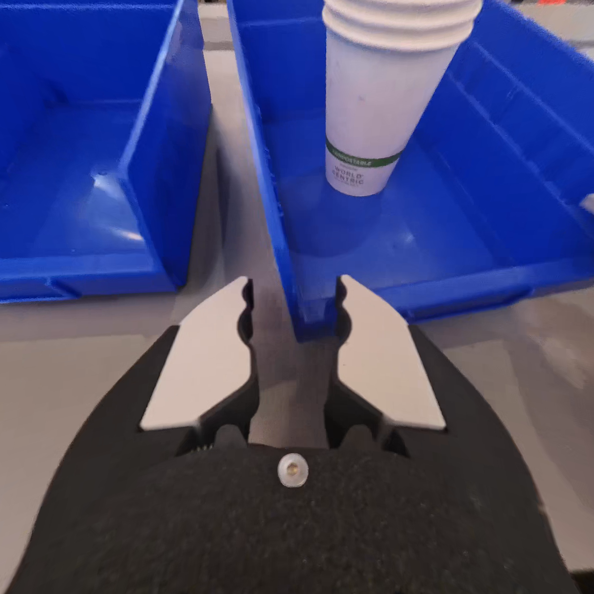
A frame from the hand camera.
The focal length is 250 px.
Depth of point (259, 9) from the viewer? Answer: The image puts point (259, 9) at a depth of 0.215 meters.
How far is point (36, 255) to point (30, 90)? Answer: The distance separating point (36, 255) and point (30, 90) is roughly 0.217 meters.
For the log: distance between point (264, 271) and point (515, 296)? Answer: Point (264, 271) and point (515, 296) are 0.167 meters apart.
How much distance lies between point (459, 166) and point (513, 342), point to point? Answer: The estimated distance from point (513, 342) to point (459, 166) is 0.172 meters.
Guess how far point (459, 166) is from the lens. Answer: Relative to the camera, point (459, 166) sits at a depth of 0.243 meters.
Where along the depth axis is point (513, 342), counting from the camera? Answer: Point (513, 342) has a depth from the camera of 0.179 meters.
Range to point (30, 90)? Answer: Seen from the camera, point (30, 90) lies at a depth of 0.271 meters.
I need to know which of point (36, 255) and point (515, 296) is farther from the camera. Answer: Of the two, point (36, 255) and point (515, 296), the farther is point (36, 255).
